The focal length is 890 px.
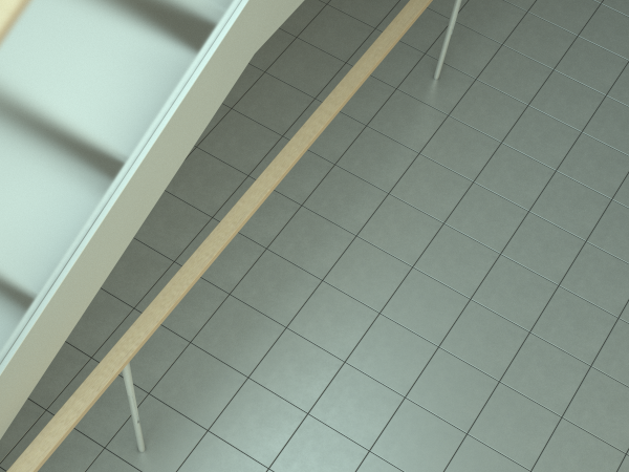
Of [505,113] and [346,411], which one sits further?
[505,113]

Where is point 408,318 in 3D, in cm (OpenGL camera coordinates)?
(45, -39, -429)

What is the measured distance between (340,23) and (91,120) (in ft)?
10.3

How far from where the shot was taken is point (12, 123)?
7.15 ft

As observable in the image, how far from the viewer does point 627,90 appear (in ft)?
17.5

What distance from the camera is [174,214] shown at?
14.9ft

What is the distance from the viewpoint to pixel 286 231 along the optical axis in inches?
178

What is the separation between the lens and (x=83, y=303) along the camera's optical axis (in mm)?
2870

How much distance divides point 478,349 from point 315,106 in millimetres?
1646

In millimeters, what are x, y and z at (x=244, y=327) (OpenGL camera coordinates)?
(-326, -426, -4173)

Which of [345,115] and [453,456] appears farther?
[345,115]

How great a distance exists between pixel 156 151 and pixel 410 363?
1.79 meters

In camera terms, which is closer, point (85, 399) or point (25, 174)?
point (25, 174)

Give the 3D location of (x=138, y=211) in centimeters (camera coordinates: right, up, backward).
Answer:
(-57, 7, -293)

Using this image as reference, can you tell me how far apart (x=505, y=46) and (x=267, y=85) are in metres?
1.39

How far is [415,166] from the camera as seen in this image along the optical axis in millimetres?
4855

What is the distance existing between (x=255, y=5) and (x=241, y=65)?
20 cm

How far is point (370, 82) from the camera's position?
17.0ft

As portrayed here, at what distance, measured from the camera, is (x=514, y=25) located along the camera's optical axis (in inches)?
218

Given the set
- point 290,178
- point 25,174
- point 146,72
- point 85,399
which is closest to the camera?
point 25,174

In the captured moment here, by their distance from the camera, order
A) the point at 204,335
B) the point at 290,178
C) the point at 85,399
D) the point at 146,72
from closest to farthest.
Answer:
1. the point at 146,72
2. the point at 85,399
3. the point at 204,335
4. the point at 290,178

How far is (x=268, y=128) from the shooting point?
4921mm

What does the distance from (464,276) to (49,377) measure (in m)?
2.04
